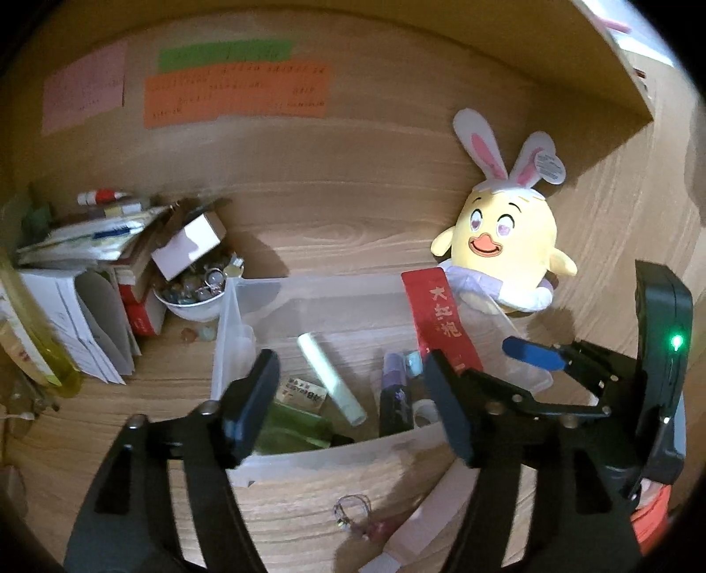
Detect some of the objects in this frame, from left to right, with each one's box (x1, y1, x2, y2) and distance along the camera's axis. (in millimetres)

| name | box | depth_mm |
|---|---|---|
| orange sticky note | [144, 60, 330, 128] | 226 |
| white small box | [152, 212, 226, 280] | 227 |
| white bowl | [154, 290, 225, 322] | 245 |
| clear plastic bin | [211, 275, 552, 484] | 291 |
| green glass bottle | [254, 401, 334, 454] | 159 |
| white eraser | [297, 333, 367, 426] | 235 |
| dark purple bottle | [379, 352, 413, 437] | 179 |
| yellow duck plush toy | [431, 109, 577, 312] | 284 |

